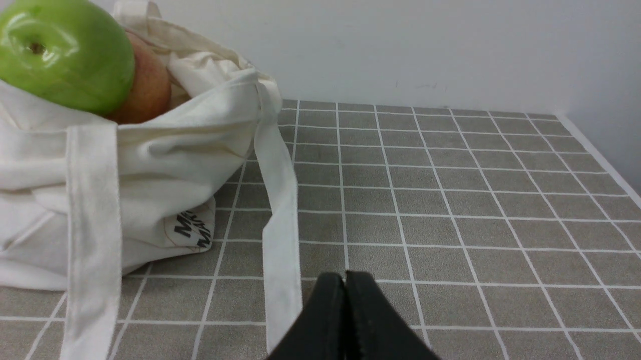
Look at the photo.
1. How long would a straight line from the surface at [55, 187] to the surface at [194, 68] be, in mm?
~118 mm
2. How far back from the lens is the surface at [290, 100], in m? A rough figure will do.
~0.56 m
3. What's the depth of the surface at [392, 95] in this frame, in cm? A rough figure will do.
~57 cm
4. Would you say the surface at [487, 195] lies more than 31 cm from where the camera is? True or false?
true
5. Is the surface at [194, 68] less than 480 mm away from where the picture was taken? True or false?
true
